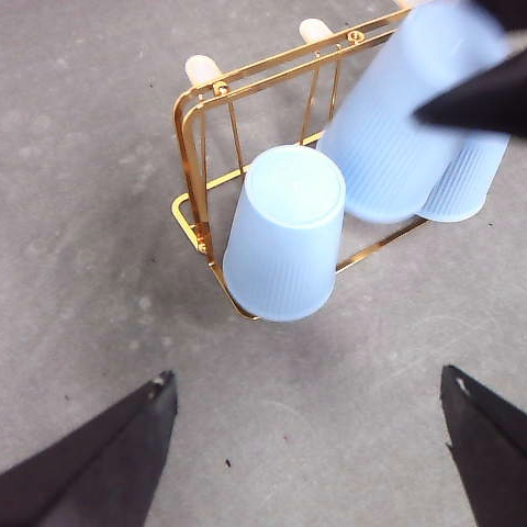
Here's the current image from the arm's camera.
In camera coordinates, the cup located at (281, 255) has a depth of 10 inches.
The width across the cup located at (281, 255) works out to 2 inches.
